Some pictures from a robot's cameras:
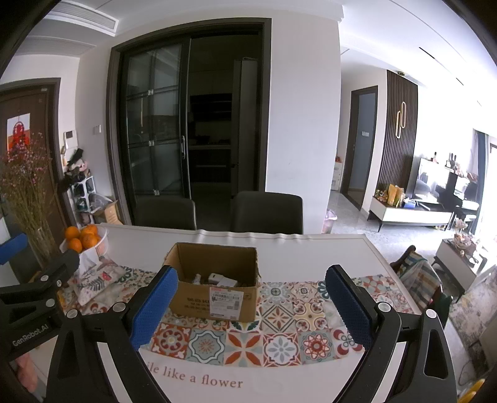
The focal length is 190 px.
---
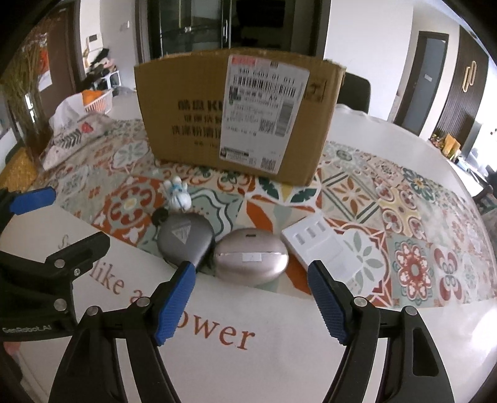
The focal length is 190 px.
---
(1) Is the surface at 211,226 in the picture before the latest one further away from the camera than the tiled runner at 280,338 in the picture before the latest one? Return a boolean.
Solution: True
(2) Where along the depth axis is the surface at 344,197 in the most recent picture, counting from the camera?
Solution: Around 0.24 m
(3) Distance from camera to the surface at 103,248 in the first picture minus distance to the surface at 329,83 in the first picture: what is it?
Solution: Around -0.60 m
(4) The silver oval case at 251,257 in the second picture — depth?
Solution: Around 0.15 m
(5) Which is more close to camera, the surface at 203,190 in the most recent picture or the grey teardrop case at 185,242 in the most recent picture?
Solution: The grey teardrop case at 185,242 in the most recent picture
